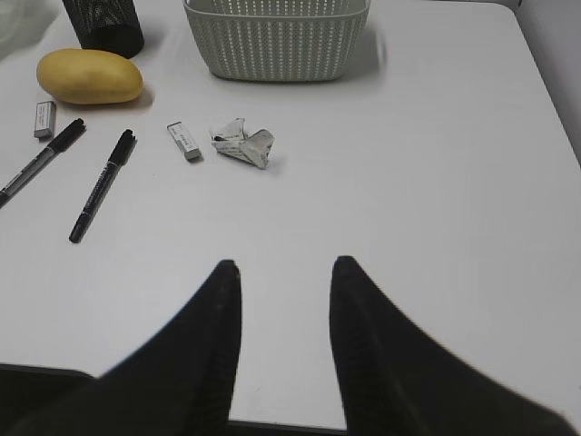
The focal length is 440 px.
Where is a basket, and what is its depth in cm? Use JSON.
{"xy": [249, 40], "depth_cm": 48.2}
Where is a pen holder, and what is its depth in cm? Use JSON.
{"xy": [105, 24], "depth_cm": 53.6}
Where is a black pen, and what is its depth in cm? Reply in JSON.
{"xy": [120, 154], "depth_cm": 45.3}
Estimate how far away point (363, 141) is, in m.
0.48
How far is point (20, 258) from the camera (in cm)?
38.9
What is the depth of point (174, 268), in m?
0.38
